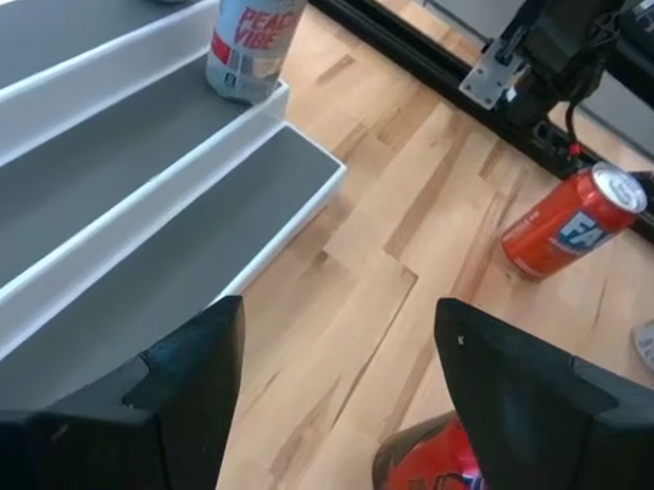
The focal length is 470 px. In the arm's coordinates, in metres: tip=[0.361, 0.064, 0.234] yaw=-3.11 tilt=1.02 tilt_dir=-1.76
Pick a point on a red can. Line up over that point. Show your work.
Red can: pixel (590, 209)
Going straight down, the gripper lands at: (192, 478)
Error right in the picture ≈ 0.295 m
Error up in the picture ≈ 0.204 m
Picture right, in the arm's axes = (cos(yaw), sin(yaw)) = (cos(-3.11), sin(-3.11)) = (-1.000, -0.032)
Picture up, in the arm's axes = (-sin(yaw), cos(yaw)) = (0.032, -1.000)
Move = error right × picture right + error up × picture up = 0.295 × (-1.000, -0.032) + 0.204 × (0.032, -1.000) = (-0.288, -0.213) m
Target = tip + move = (0.361, 0.064) + (-0.288, -0.213) = (0.073, -0.149) m
Distance to move = √((-0.288)² + (-0.213)²) = 0.358 m
Lined up already (within 0.02 m)? 0.358 ≥ 0.02, so no
